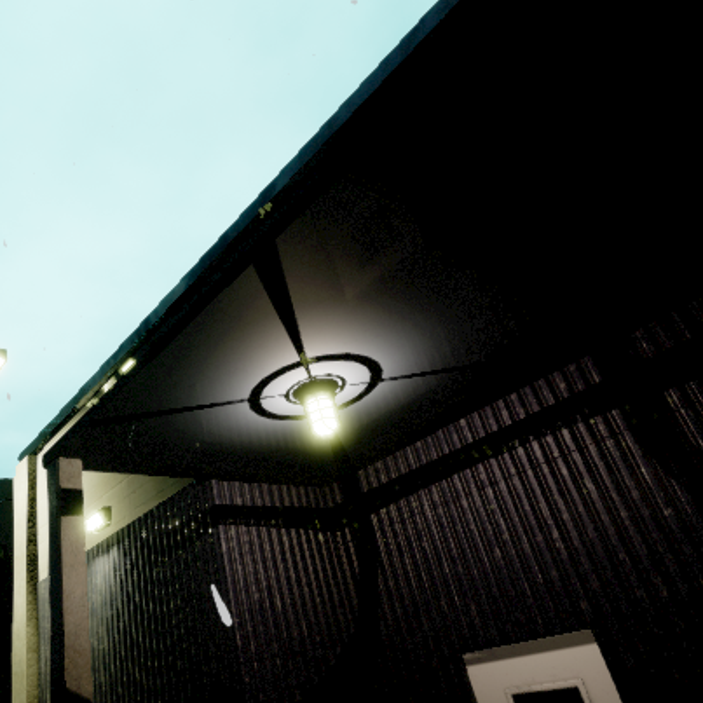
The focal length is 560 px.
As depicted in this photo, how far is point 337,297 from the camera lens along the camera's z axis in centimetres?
391

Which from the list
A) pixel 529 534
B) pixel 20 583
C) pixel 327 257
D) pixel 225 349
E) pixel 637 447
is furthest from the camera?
pixel 20 583

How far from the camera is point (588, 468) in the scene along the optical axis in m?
5.79

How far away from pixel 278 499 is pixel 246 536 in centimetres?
79

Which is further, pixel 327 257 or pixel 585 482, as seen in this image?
pixel 585 482

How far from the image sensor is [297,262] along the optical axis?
3468 millimetres

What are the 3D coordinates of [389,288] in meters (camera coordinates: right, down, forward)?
(0.24, -0.43, 4.01)

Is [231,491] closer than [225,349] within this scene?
No

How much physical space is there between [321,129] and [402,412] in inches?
124

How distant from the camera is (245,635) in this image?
5.70 meters

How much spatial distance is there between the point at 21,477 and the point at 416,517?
8.05 m

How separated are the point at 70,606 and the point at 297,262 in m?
3.44

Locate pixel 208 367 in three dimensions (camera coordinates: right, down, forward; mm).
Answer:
(-1124, 126, 4224)

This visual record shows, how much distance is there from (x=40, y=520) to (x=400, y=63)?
31.1ft

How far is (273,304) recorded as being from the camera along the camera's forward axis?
3767mm

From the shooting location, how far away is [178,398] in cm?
452

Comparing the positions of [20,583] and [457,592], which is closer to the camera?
[457,592]

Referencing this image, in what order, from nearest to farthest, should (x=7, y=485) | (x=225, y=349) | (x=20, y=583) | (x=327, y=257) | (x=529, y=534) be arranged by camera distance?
1. (x=327, y=257)
2. (x=225, y=349)
3. (x=529, y=534)
4. (x=20, y=583)
5. (x=7, y=485)

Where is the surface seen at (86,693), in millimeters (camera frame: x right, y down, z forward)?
(-2111, 2731, 4038)

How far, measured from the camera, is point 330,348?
177 inches

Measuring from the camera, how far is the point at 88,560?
8.07 meters

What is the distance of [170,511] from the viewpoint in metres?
6.86

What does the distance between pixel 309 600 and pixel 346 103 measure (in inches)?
222
